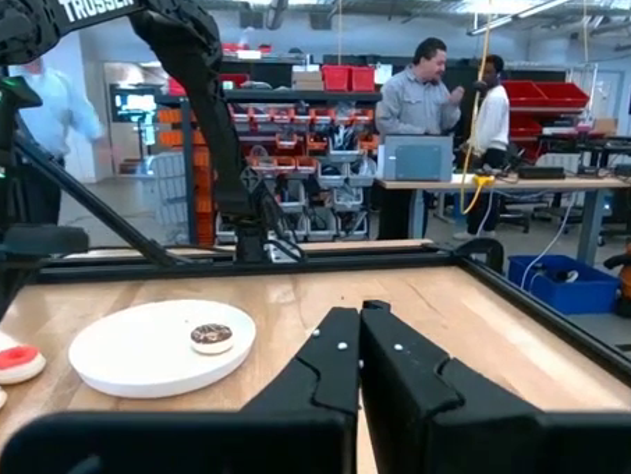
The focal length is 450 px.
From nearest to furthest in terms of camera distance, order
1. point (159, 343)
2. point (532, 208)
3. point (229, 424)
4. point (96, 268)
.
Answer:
1. point (229, 424)
2. point (159, 343)
3. point (96, 268)
4. point (532, 208)

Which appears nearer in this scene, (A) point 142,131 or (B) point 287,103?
(B) point 287,103

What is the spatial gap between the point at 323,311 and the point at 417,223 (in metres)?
1.90

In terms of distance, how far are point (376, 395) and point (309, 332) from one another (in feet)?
1.58

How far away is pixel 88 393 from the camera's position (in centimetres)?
42.8

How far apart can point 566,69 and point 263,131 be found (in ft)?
12.93

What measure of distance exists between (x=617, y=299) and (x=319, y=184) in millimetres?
1672

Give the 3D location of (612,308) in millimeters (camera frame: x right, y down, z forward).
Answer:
(1550, 375, 2332)

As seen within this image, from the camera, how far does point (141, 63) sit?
14.791 ft

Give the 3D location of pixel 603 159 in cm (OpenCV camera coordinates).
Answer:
(193.7, -51.9, 300.7)

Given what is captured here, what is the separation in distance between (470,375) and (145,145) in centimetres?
499.5

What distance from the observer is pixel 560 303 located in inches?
90.61

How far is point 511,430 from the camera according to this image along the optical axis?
0.128 ft

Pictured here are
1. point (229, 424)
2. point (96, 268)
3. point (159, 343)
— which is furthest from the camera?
point (96, 268)

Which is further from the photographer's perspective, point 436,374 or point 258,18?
point 258,18

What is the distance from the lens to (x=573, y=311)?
2320 mm

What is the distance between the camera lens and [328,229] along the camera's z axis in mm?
2393

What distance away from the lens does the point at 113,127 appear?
458.1cm

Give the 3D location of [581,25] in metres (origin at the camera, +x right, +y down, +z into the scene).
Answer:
(2.865, -2.273, 4.819)

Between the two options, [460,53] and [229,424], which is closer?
[229,424]

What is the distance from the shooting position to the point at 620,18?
187.28 inches

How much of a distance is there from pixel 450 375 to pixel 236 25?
5287mm

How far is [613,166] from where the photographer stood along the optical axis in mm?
2923
